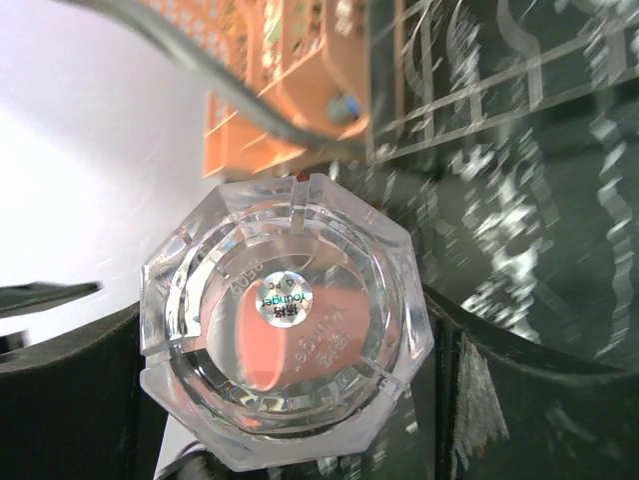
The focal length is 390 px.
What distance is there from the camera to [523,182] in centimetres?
26.8

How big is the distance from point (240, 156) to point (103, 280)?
14.88 inches

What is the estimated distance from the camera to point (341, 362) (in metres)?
0.089

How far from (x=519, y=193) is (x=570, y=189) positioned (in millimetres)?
33

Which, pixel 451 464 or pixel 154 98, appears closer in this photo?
pixel 451 464

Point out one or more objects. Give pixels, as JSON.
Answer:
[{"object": "clear glass", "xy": [285, 331]}]

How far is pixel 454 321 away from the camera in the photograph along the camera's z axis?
101 mm

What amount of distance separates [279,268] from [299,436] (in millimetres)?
37

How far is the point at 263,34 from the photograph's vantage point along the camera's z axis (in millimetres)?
471

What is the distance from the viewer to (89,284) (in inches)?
11.44

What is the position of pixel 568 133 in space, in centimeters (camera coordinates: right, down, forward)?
(15.6, -6.9, 24.4)

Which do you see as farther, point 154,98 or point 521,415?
point 154,98

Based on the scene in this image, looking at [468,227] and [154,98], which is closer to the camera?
[468,227]

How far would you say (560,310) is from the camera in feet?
0.803

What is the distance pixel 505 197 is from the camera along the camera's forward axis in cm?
27.9

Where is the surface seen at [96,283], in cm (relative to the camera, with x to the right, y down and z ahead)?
(-16.9, 3.0, 29.4)

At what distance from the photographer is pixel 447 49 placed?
32.7cm

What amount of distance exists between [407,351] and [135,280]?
29.20 inches
